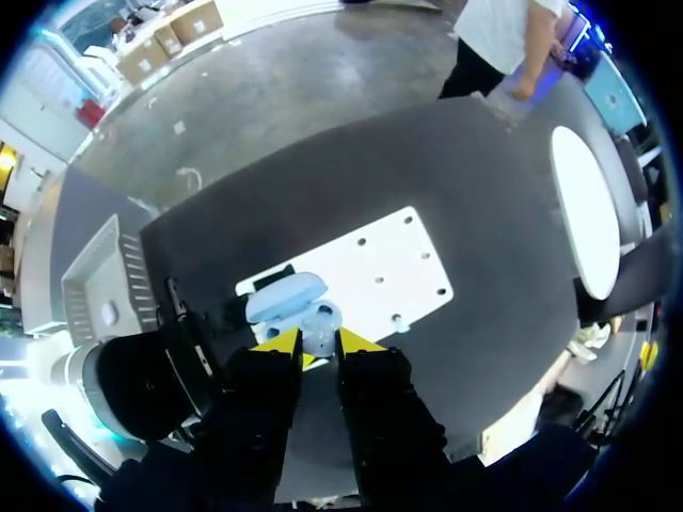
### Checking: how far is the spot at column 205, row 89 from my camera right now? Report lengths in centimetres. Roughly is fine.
132 centimetres.

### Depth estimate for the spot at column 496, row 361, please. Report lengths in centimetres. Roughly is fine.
29 centimetres.

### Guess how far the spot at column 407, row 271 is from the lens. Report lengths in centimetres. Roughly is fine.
32 centimetres.

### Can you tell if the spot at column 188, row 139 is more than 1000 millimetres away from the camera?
Yes.

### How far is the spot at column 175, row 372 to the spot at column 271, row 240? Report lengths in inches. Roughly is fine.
9 inches.

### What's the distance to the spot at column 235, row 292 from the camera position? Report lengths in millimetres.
320 millimetres.

